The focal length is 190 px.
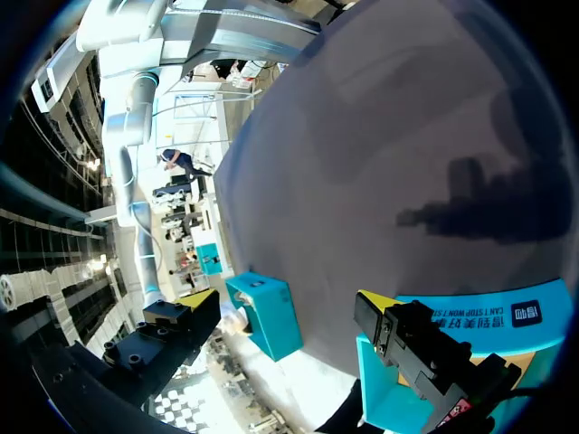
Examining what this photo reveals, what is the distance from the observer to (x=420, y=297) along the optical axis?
0.267 metres

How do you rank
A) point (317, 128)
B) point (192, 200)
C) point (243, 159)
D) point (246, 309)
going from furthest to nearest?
point (192, 200) → point (246, 309) → point (243, 159) → point (317, 128)

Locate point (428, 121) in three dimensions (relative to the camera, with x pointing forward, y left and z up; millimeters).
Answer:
(210, -222, 157)

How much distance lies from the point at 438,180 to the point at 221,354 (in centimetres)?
1138.3

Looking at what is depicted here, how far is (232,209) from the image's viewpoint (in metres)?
0.975

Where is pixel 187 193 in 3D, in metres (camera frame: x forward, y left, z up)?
(3.960, 2.310, 0.652)

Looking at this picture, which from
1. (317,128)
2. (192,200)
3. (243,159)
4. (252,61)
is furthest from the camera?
(192,200)

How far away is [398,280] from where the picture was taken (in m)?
0.309

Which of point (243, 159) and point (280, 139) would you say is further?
point (243, 159)

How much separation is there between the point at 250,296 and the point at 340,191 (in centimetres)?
43.4

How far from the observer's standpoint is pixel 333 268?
0.453 metres

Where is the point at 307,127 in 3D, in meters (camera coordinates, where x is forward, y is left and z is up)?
(0.435, -0.048, 0.235)

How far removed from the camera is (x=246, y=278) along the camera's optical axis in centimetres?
80.5

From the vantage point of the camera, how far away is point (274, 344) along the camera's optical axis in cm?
58.3

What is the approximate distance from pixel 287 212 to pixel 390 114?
395 mm

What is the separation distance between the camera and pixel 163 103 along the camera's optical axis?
2.427m

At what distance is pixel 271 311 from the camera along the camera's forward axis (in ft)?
1.969

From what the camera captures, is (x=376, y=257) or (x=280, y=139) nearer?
(x=376, y=257)

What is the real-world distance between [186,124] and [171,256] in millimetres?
5142

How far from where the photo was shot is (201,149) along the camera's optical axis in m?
3.880

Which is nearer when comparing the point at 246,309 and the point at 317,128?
the point at 317,128

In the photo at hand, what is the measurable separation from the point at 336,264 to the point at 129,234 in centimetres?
783.2

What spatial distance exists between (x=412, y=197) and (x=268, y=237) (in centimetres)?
52.7
